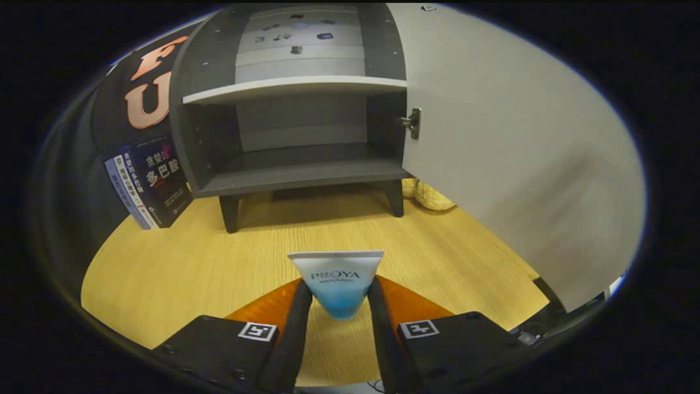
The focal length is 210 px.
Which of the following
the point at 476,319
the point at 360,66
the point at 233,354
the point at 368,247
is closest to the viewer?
the point at 233,354

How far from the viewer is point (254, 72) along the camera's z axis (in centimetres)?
43.9

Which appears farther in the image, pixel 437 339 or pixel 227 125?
pixel 227 125

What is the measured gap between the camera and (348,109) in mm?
586

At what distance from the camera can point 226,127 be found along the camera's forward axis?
1.480ft

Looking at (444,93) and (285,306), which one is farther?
(444,93)

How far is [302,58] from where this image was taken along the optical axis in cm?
44.9

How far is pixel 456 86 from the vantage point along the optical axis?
224mm

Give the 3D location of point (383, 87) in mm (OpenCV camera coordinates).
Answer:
(69, -248, 363)

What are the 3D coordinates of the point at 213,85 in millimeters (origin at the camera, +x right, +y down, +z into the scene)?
(-274, -272, 309)

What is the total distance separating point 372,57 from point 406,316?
60.8 centimetres

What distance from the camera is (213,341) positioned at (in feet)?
0.159

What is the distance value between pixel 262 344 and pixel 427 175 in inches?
13.93

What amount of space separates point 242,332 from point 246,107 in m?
0.626

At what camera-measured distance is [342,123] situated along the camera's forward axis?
611 mm

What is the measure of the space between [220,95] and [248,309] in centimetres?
37.0

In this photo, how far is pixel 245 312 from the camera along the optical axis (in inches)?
3.35

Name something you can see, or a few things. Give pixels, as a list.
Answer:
- blue-and-white tube [337, 282]
